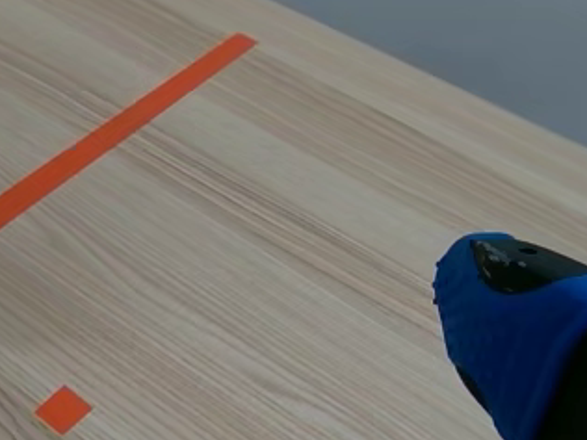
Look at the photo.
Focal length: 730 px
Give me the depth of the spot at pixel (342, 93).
Estimated at 54.4cm.

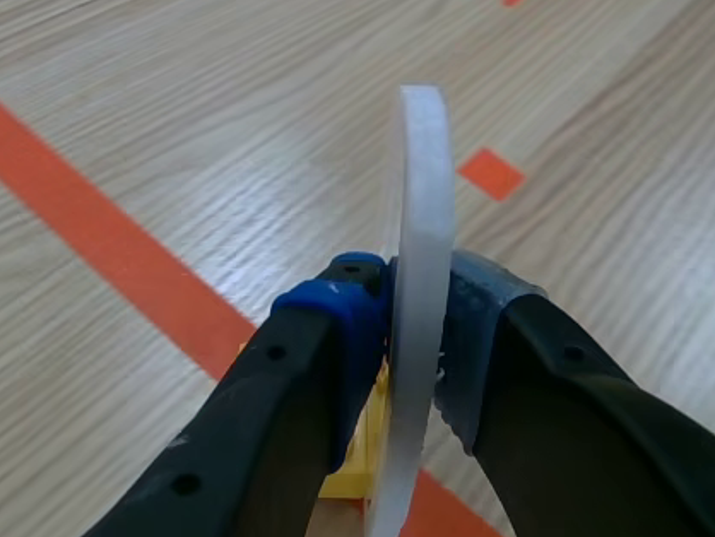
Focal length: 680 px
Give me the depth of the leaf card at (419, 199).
Estimated at 11.2cm.

